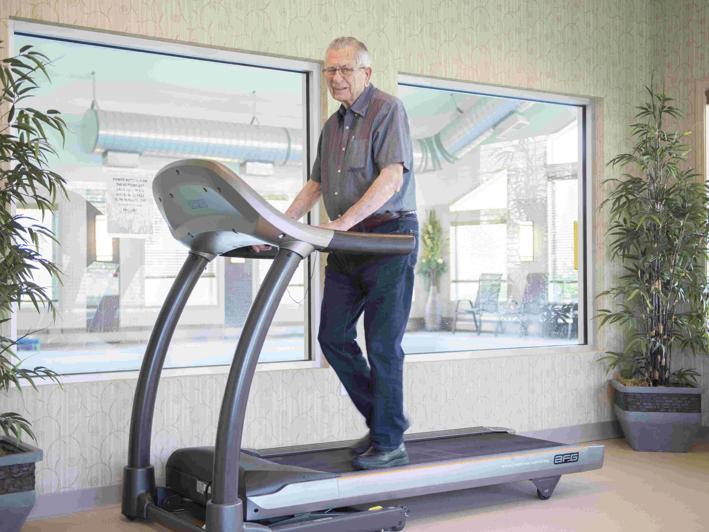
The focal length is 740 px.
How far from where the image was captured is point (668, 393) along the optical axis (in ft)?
13.2

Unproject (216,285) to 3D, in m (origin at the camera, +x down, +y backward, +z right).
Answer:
(0.09, -3.53, -0.66)

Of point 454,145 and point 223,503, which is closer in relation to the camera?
point 223,503

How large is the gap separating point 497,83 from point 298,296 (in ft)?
5.35

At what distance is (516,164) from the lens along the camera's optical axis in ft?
14.5

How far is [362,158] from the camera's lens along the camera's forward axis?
2672 mm

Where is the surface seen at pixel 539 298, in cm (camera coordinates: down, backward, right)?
(19, -442, 110)

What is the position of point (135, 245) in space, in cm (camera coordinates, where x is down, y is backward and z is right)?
(-9, -333, -98)

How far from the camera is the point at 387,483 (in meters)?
2.64

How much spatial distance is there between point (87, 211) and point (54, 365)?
669 millimetres

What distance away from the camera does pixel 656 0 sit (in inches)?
182

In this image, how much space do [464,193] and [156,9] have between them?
1.95 meters

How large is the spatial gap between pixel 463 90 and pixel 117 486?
2.69 m

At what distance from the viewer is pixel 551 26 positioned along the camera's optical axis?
4293 millimetres

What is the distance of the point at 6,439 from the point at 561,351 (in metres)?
3.05

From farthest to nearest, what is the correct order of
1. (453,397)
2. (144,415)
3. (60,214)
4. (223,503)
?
1. (453,397)
2. (60,214)
3. (144,415)
4. (223,503)

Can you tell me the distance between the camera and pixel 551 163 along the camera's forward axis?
450 centimetres

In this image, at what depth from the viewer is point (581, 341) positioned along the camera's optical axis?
14.8 feet

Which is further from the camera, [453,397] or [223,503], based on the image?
[453,397]

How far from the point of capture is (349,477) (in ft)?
8.38

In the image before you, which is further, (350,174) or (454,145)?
(454,145)

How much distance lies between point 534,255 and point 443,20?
145cm

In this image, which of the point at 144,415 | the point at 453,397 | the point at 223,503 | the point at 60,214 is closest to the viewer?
the point at 223,503
